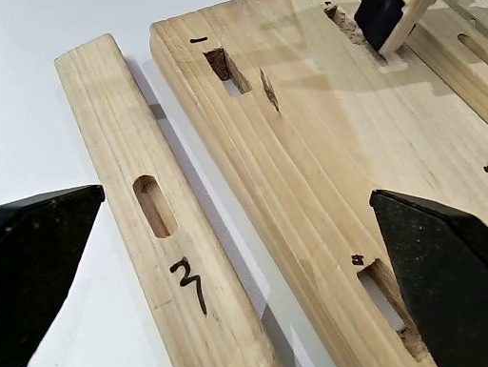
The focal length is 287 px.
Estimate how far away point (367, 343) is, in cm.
10.6
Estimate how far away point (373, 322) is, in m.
0.109
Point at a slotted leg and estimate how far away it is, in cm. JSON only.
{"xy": [116, 141], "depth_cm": 13.9}
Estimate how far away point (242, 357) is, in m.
0.103
